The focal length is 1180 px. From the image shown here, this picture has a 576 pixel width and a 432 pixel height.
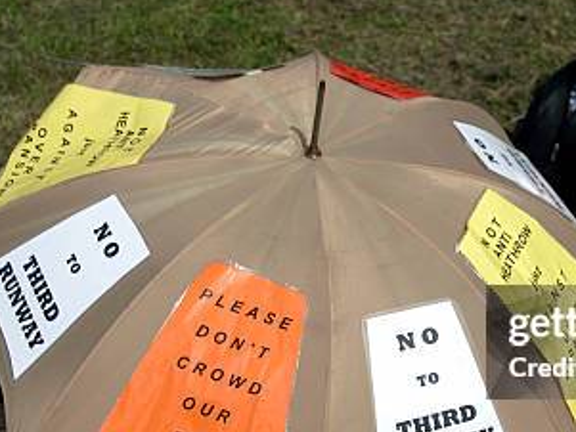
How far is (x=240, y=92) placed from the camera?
2316 mm

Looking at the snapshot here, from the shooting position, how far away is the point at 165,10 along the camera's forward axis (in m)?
5.01

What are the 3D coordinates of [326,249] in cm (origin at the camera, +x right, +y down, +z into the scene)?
(6, 5, 191)

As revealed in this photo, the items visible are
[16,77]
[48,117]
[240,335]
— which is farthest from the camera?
[16,77]

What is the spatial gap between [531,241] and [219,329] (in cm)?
63

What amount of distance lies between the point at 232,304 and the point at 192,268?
95 mm

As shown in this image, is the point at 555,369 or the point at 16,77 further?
the point at 16,77

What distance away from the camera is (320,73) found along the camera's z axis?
2.32 meters

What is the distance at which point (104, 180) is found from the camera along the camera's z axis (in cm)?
212

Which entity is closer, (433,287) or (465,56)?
(433,287)

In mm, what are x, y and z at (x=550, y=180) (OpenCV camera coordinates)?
(800, -108, 3549)

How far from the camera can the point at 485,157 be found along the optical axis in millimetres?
2293

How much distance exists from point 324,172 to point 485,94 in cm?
261

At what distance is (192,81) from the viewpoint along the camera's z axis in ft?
7.90

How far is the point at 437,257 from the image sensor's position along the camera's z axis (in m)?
1.98

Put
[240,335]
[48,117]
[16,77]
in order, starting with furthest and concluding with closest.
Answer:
[16,77]
[48,117]
[240,335]

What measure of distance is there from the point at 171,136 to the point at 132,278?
1.15 ft

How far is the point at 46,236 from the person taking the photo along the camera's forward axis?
2092mm

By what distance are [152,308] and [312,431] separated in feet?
1.07

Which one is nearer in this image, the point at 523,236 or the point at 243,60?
the point at 523,236

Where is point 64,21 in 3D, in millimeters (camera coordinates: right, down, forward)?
(-923, -805, 4964)

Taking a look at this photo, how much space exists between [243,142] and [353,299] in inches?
15.7

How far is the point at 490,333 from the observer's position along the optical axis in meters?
2.00
